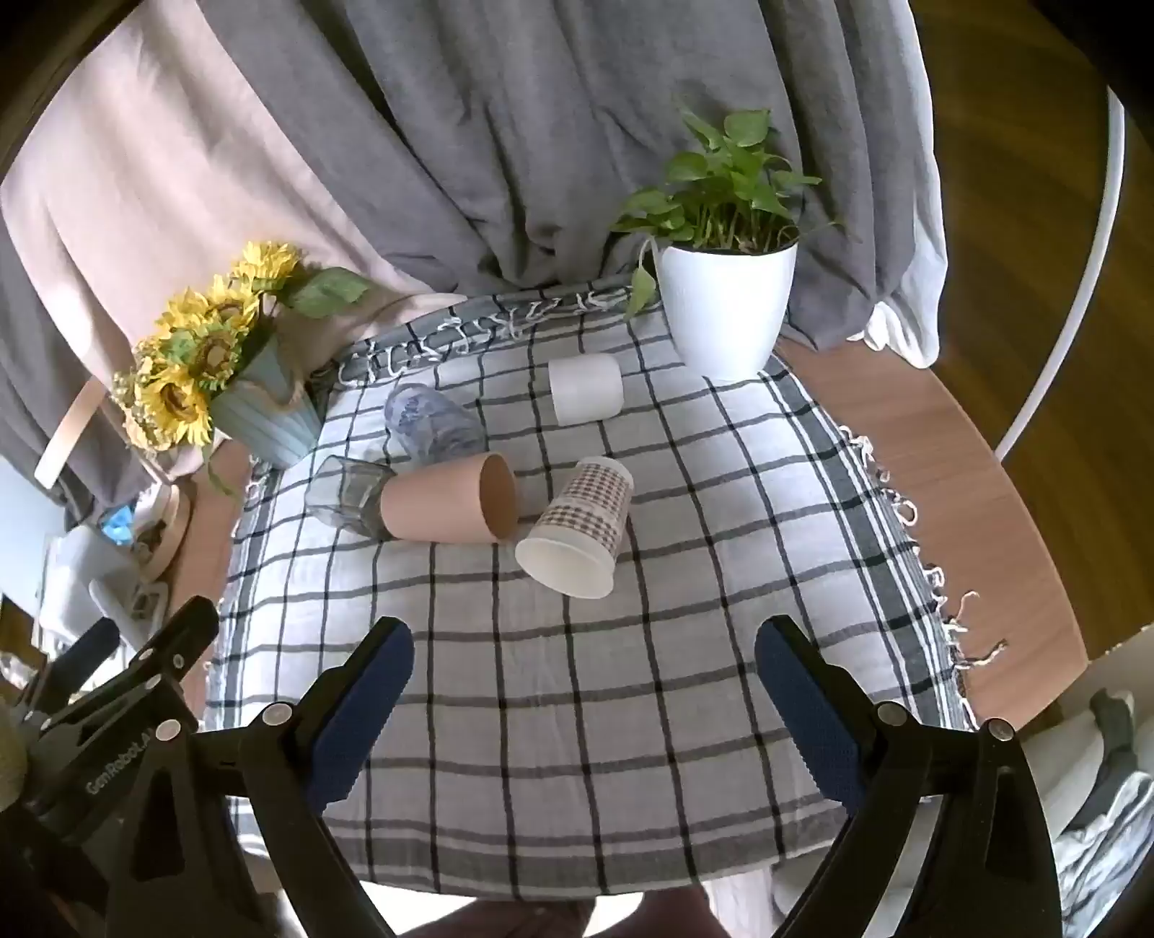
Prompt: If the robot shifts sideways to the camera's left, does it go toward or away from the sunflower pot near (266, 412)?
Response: toward

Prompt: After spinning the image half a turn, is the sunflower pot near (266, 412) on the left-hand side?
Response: no

